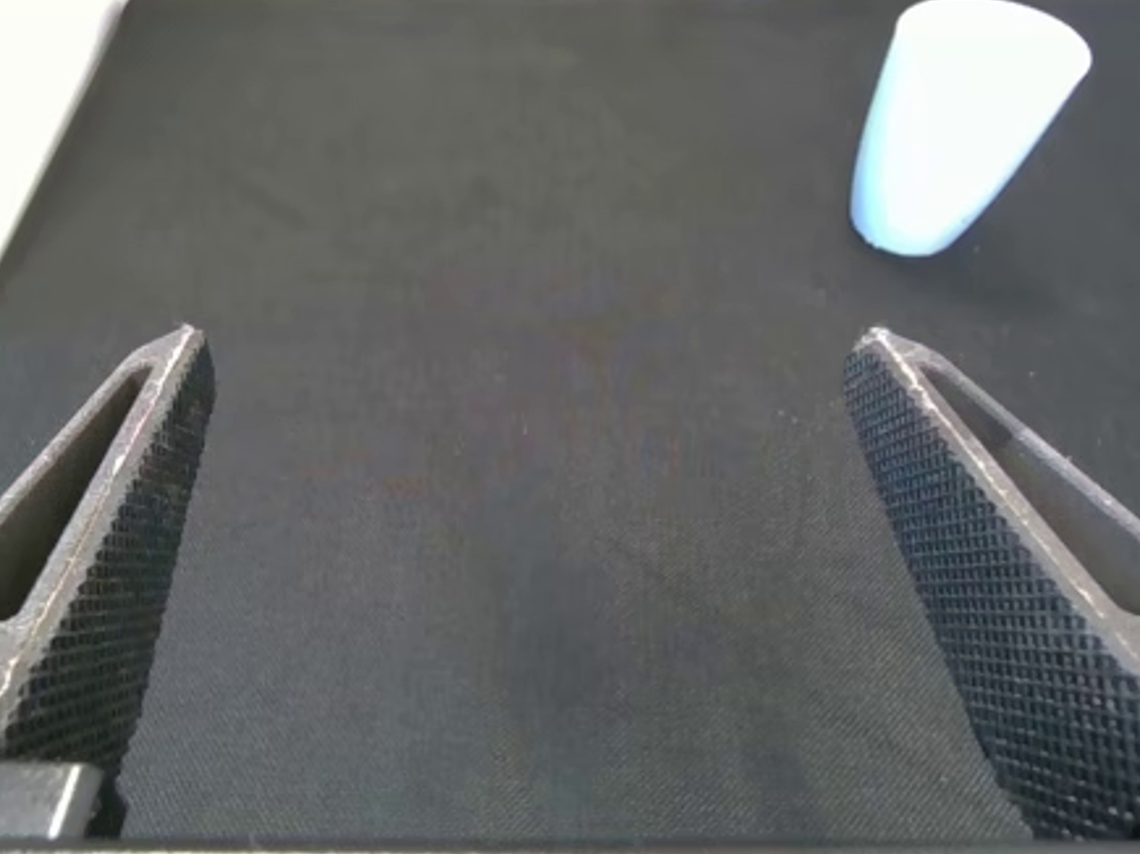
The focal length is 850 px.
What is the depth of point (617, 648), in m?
0.305
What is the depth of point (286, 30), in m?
0.568
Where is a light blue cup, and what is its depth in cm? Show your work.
Location: (986, 37)
Endpoints: (882, 75), (1016, 167)
Span in the image = sqrt((1016 - 882)^2 + (167 - 75)^2) = 163 px
Actual span: about 7.2 cm
Distance = focal length * actual span / span in the image = 850 * 7.2 / 163 = 37.5 cm
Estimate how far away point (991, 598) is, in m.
0.088
